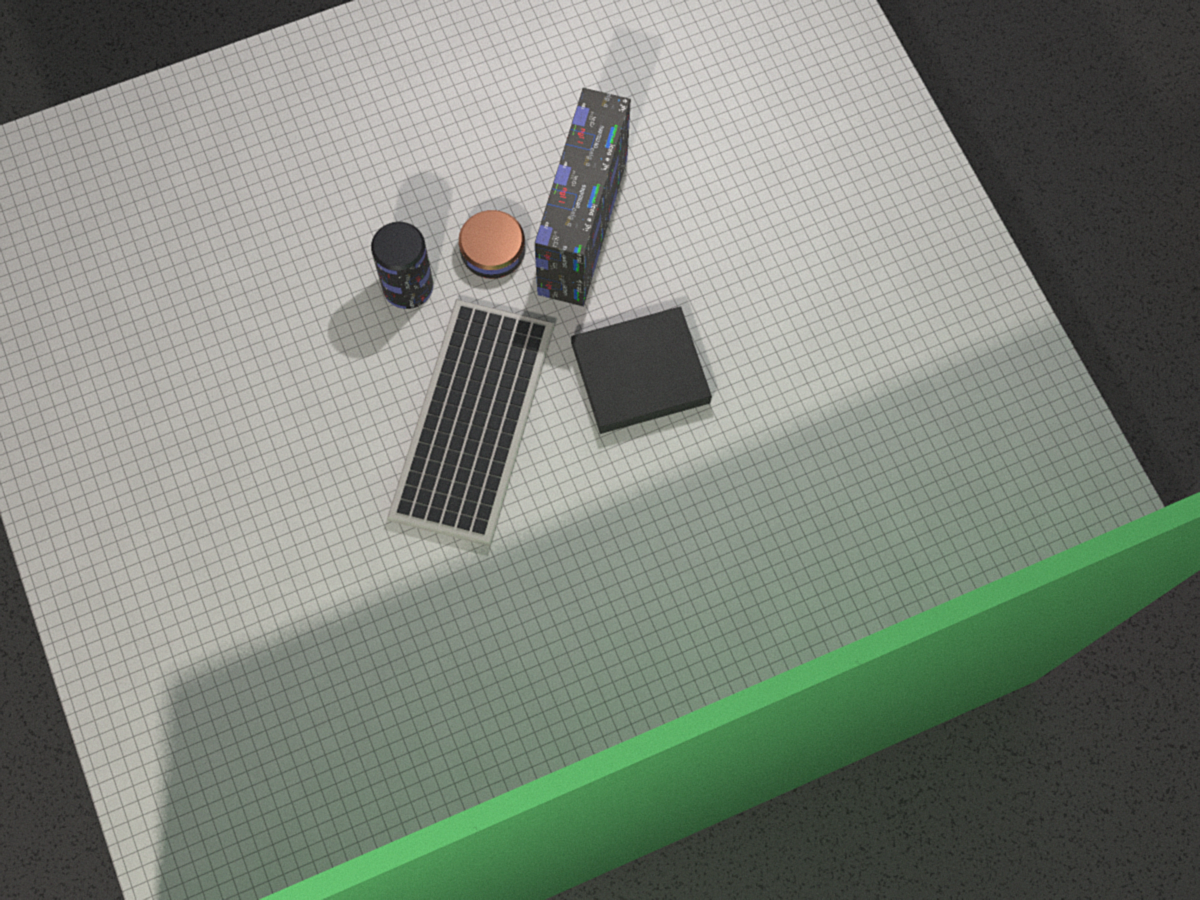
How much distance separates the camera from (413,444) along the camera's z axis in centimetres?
194.1

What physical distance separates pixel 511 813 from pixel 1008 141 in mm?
2075

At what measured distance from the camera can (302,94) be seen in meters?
2.12

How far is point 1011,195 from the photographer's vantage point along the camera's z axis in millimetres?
2946

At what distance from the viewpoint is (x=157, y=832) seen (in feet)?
5.91

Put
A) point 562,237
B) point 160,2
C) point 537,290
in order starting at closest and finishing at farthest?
point 562,237 → point 537,290 → point 160,2

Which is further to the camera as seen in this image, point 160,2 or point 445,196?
point 160,2

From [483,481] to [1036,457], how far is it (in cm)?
68.7

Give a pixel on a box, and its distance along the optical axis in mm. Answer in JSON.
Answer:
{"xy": [640, 370], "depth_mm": 1962}

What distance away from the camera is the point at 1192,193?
2.95 meters

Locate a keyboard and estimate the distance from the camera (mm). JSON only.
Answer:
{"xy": [471, 423], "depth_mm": 1951}

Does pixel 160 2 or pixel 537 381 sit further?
pixel 160 2

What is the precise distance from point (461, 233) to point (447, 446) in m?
0.28

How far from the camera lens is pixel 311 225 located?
6.732 ft

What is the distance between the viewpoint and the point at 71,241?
6.694ft

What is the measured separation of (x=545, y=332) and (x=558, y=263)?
11.0cm

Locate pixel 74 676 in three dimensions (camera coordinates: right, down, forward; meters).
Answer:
(-0.619, 0.267, 1.858)

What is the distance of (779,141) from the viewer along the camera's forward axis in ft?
6.89

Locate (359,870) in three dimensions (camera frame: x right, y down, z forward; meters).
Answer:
(-0.197, 0.345, 1.292)
